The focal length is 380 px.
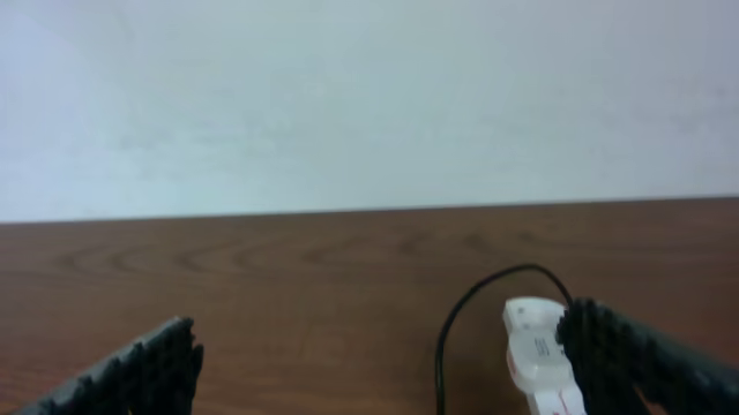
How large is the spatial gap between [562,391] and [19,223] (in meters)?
0.90

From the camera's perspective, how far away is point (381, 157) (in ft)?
1.82

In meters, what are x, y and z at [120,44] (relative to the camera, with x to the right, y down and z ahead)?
(-0.323, -0.213, 0.488)

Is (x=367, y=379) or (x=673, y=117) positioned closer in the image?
(x=367, y=379)

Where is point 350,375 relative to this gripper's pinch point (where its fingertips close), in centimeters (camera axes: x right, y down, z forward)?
(-1.6, 13.9, 28.8)

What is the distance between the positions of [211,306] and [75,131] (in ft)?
1.17

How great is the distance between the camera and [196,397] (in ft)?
1.24

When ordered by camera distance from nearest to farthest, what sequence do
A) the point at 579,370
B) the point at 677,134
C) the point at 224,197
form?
the point at 579,370 → the point at 677,134 → the point at 224,197

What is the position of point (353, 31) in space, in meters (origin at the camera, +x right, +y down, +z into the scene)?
(-0.015, -0.215, 0.459)

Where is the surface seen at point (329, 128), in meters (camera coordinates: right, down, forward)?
(-0.052, -0.110, 0.534)

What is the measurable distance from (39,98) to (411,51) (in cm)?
53.8

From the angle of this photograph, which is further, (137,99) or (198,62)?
(137,99)

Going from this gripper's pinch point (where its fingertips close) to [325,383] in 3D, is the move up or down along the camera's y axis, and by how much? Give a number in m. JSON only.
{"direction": "down", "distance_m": 0.145}

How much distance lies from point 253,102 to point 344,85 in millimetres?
131

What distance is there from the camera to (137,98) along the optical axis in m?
0.53

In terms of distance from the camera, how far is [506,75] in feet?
1.56

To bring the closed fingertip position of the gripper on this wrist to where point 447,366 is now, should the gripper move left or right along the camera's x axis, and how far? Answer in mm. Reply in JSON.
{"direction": "right", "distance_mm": 83}

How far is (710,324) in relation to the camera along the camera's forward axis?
39.1 cm

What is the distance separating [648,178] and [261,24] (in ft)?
1.89

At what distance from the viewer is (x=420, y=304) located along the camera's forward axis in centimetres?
44.9

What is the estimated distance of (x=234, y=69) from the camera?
49.6cm

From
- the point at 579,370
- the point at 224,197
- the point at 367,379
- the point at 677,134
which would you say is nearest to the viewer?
the point at 579,370

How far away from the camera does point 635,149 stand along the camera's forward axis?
1.691 feet

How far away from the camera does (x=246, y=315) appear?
46.0cm

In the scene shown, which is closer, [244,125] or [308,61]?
[308,61]

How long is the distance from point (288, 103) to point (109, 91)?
0.844ft

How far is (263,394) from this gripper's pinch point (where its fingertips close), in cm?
33.4
